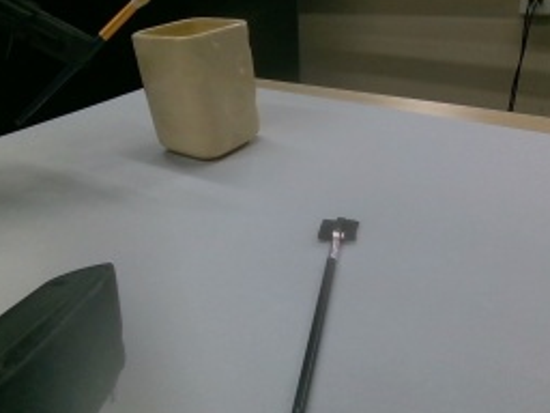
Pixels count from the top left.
Question: I'm curious how wide the cup is.
Answer: Around 98 millimeters, I'd say.

Question: Camera distance of the cup?
Answer: About 381 millimeters from the camera.

